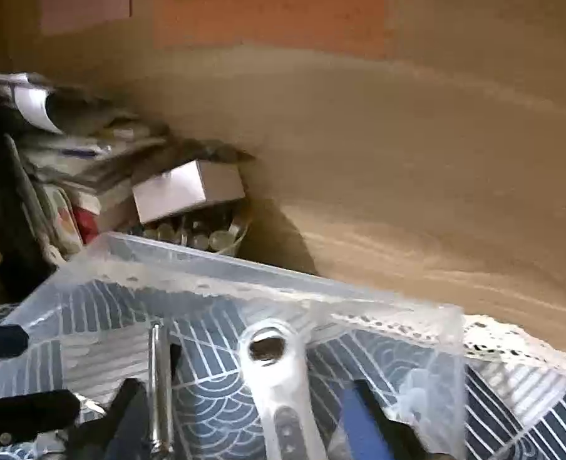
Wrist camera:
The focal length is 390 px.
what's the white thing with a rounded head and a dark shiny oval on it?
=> a white handheld tool or gadget
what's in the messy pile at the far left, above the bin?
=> a stack of papers and booklets
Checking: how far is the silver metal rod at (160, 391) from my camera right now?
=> 22.2 cm
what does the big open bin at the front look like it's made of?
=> It looks like clear plastic.
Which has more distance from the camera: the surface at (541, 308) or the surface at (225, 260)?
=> the surface at (541, 308)
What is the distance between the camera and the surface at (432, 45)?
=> 24.5 cm
